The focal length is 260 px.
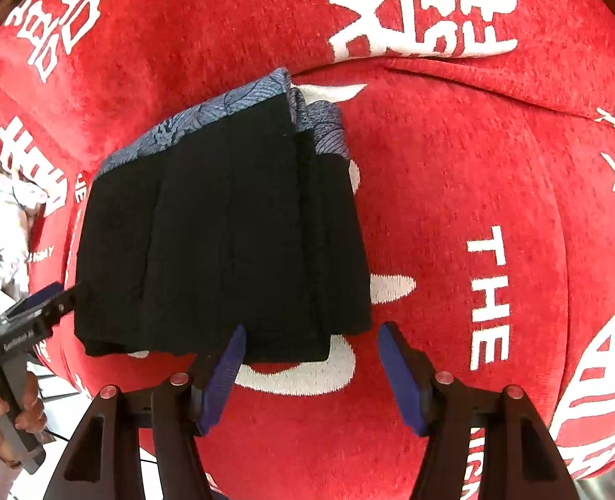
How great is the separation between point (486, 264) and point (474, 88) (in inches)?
6.94

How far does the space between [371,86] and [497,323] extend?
23.1 centimetres

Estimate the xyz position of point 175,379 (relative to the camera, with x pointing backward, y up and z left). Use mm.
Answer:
(-76, -45, 47)

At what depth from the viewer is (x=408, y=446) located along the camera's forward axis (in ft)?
0.462

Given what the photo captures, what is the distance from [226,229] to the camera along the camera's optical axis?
17.1cm

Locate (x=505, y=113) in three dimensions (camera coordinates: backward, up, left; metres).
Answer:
(-0.168, 0.132, -0.185)

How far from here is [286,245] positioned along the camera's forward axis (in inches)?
6.36

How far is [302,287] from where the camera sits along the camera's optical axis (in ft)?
0.502

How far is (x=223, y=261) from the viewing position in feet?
0.539

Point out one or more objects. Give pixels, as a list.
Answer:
- white patterned cloth [8, 221]

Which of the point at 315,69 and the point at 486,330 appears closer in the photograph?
the point at 486,330

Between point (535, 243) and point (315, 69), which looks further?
point (315, 69)

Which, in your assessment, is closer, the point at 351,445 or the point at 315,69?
the point at 351,445

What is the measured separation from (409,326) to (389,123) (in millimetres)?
167

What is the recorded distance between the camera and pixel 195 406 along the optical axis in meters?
0.067

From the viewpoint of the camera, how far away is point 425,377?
7.6cm

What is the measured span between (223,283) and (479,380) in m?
0.193

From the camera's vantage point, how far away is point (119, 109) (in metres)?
0.249
